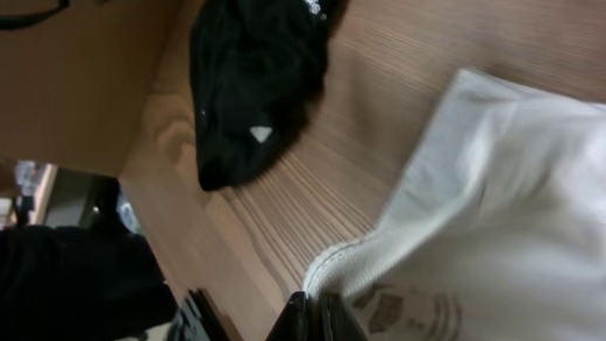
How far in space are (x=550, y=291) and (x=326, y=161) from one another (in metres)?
0.22

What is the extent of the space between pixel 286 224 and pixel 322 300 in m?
0.33

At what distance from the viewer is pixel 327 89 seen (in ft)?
1.30

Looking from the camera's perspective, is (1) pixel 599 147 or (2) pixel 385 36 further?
(2) pixel 385 36

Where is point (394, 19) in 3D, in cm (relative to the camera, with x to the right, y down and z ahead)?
(8.6, -14.1, 34.7)

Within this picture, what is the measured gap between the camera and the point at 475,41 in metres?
0.29

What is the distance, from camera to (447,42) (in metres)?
0.30

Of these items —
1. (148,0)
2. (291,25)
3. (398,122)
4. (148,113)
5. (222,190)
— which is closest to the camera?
(398,122)

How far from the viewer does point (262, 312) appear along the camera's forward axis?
0.42 meters

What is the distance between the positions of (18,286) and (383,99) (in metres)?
1.38

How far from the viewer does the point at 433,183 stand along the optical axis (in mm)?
292

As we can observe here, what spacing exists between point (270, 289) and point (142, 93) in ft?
1.71

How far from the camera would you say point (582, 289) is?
0.686ft

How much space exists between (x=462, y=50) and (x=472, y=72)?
23 mm

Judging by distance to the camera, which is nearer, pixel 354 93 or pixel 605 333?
pixel 605 333

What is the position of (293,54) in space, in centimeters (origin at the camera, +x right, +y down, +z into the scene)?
(-1.0, -12.6, 41.1)

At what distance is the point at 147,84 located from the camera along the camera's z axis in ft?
2.47

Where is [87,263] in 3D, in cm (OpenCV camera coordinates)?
(-77.1, 33.4, 138.9)

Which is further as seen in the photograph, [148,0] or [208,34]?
[148,0]

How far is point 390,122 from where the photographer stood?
33.5cm

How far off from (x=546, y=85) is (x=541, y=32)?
0.131 feet

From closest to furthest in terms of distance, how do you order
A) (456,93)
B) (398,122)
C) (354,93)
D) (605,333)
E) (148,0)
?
(605,333)
(456,93)
(398,122)
(354,93)
(148,0)

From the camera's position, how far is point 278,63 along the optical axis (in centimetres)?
41.1
